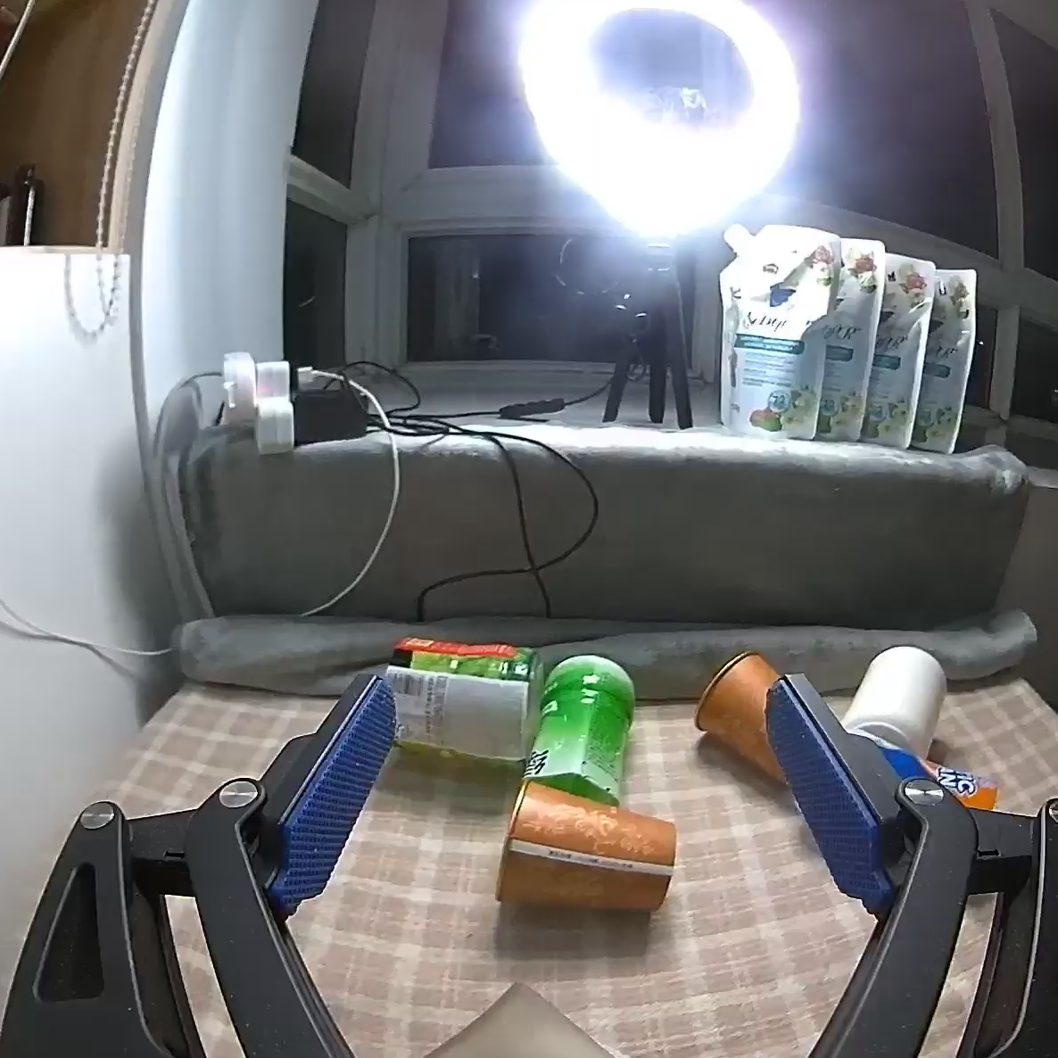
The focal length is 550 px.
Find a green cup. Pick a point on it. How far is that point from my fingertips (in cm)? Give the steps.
Where the fingertips would meet: pixel (580, 675), depth ≈ 13.1 cm
Green cup: pixel (589, 694), depth ≈ 34.0 cm
Forward = object depth − fingertip depth = 34.0 − 13.1 = 20.9 cm
Right of the fingertips ≈ 0.5 cm
Down from the fingertips ≈ 6.9 cm
Distance = √(forward² + right² + down²) = √(20.9² + 0.5² + 6.9²) = 22.0 cm
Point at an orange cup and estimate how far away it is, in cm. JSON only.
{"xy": [569, 851], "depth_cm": 22.8}
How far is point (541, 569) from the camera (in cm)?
42.7
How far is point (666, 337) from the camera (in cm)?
46.3
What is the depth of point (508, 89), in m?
0.884
